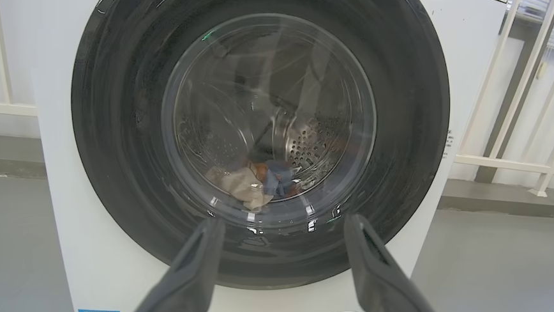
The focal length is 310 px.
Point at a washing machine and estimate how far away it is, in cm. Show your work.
Position in the image: (258, 73)
Endpoints: (44, 150), (456, 150)
Size in pixels = 456 - 44 = 412 px
Physical size ≈ 55.8 cm
Depth = focal length × physical size / size in pixels = 310 × 55.8 / 412 = 42.0 cm
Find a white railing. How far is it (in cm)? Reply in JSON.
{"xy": [550, 168], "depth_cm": 121.2}
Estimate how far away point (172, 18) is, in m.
0.331
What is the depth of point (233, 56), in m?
0.395
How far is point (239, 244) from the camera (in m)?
0.444
